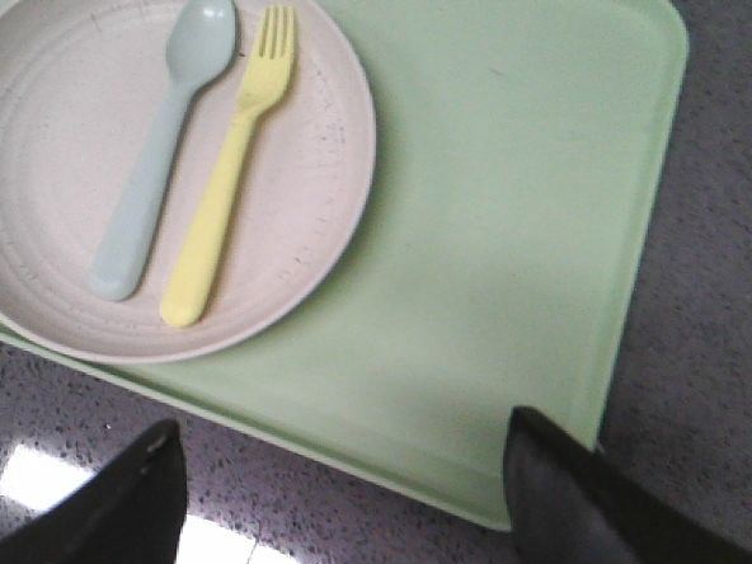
**Question:** Moving sideways, through which edge could the pale blue spoon at pixel (202, 37) leave the frame after the shorter trip: right or left?
**Answer:** left

**Question:** Suppose the photo fades out column by column, beginning on the right. Is the pale blue spoon at pixel (202, 37) gone before the middle of the picture?
**Answer:** no

